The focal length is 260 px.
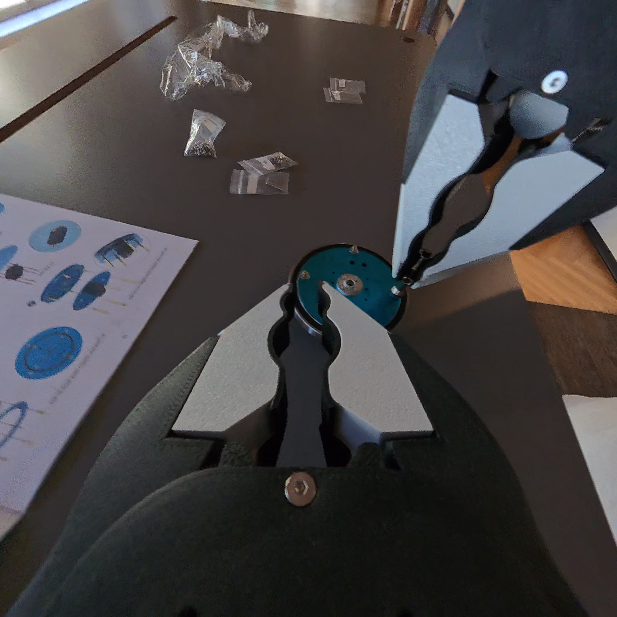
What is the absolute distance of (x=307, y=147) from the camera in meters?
0.344

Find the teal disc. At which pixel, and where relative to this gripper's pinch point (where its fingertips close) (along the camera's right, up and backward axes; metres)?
[350, 287], offset (0.033, 0.002, -0.044)

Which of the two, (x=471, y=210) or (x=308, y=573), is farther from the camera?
(x=471, y=210)

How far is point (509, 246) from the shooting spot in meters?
0.125

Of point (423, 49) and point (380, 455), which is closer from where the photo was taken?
point (380, 455)

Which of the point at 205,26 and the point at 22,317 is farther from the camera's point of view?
the point at 205,26

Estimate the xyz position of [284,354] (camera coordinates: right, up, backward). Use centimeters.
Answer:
(-1.8, -3.5, -19.7)

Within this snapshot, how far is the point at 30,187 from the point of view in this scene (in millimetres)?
265

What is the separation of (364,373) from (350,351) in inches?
0.42

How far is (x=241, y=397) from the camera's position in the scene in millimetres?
72

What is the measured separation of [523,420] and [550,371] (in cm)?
5.4

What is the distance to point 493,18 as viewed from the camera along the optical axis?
0.089 metres

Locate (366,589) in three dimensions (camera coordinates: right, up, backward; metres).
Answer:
(0.009, -0.042, -0.039)

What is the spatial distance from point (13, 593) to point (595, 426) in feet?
1.616

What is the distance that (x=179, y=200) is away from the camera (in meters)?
0.273

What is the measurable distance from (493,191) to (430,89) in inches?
2.07

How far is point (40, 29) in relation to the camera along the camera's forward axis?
0.475 meters

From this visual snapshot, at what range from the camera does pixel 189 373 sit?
0.080 meters
